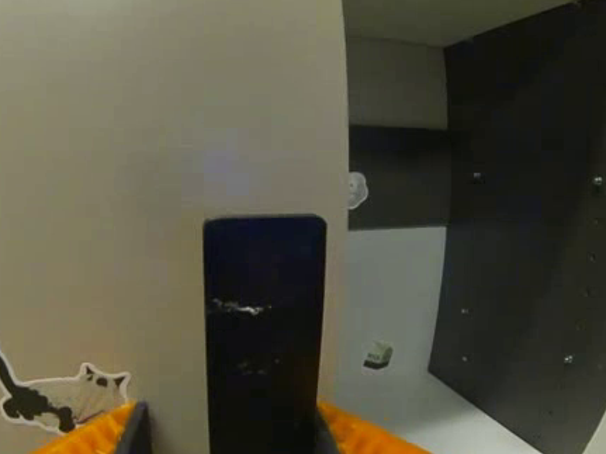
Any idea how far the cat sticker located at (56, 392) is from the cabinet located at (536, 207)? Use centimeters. 36.0 cm.
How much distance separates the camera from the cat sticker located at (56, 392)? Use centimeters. 13.0 cm.
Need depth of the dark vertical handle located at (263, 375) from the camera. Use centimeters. 11.1 cm.
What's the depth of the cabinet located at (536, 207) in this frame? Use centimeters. 34.1 cm.
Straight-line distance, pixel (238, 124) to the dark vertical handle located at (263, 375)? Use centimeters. 8.4 cm.
